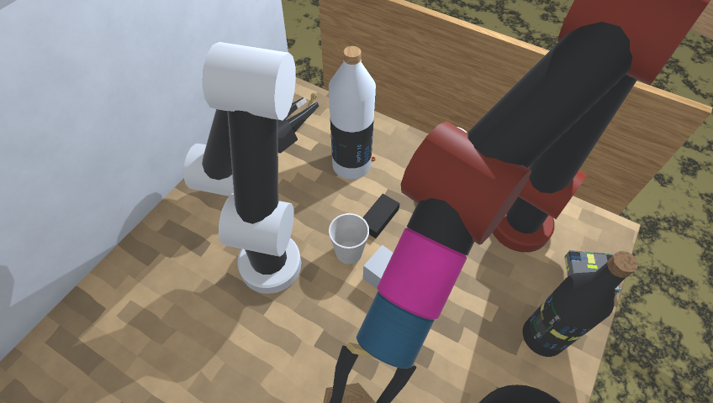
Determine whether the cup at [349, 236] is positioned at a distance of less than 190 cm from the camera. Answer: Yes.
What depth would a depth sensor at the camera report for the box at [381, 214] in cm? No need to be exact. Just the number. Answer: 95
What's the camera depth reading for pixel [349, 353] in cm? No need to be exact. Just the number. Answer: 48
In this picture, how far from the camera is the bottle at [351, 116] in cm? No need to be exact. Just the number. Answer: 87
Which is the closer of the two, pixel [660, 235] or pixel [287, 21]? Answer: pixel [660, 235]
